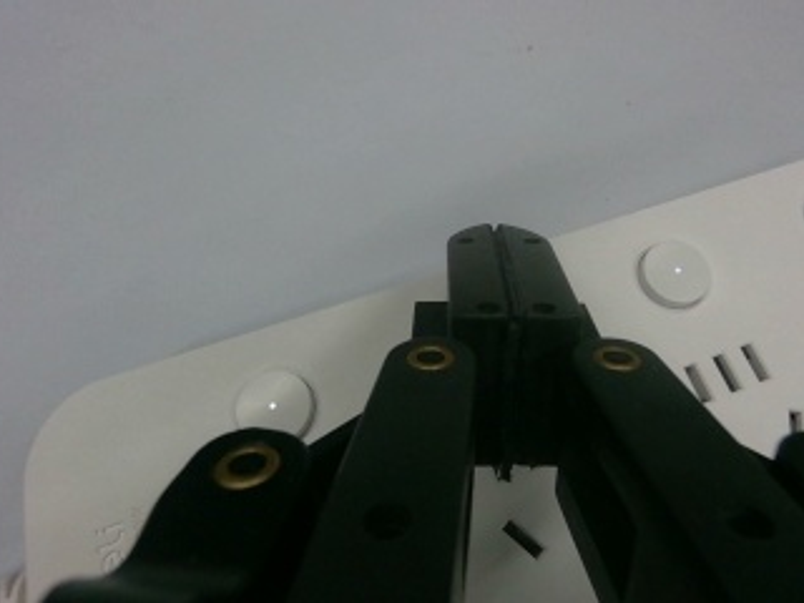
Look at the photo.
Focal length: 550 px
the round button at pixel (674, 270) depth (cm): 11.2
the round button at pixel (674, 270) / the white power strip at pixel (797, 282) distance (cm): 2.7
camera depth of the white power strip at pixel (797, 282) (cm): 11.4
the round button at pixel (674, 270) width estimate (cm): 1.5
